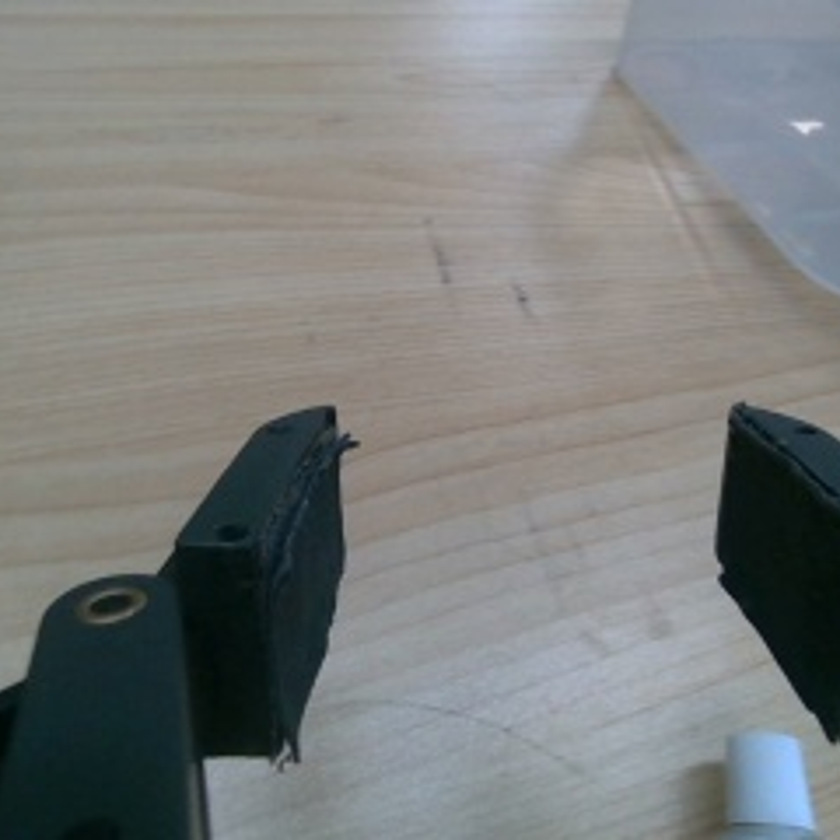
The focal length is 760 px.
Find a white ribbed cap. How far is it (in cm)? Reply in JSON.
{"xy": [768, 796], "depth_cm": 13.5}
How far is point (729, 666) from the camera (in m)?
0.164
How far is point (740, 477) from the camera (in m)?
0.095
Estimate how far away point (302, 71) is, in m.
0.272
